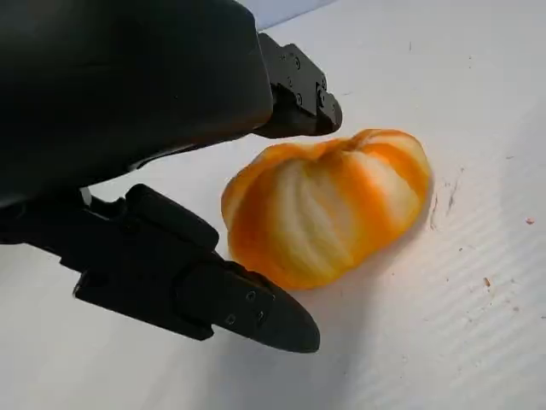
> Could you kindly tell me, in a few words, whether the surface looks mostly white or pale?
Yes, it looks pale.
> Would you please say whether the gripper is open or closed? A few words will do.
The gripper is open.
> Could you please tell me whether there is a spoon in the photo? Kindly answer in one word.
No
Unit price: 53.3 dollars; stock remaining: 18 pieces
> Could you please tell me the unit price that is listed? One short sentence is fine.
The unit price is 53.3 dollars.
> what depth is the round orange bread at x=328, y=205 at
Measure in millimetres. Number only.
144
